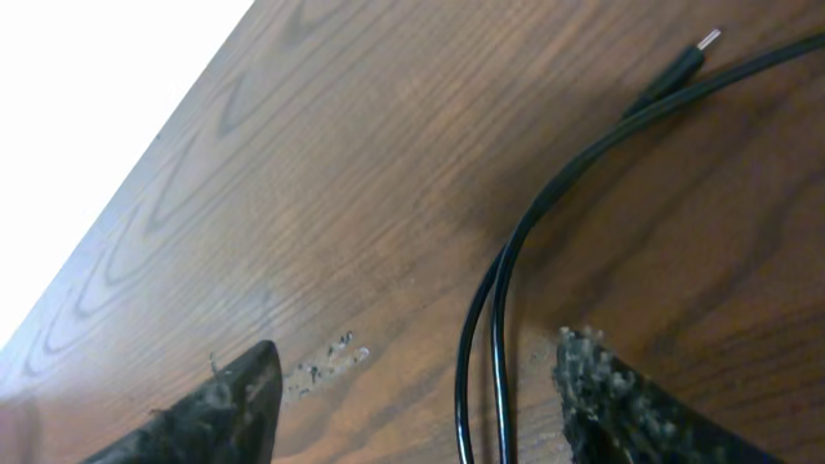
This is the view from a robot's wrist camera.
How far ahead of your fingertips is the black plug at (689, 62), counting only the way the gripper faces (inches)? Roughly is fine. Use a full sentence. Depth-wise, along the approach, the black plug at (689, 62) lies in front of the fingers by 3 inches.
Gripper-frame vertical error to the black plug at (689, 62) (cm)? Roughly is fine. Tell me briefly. It's 7 centimeters up.
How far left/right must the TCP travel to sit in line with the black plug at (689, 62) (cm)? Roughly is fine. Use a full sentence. The left/right displacement of the black plug at (689, 62) relative to the tool tip is 9 centimeters right.
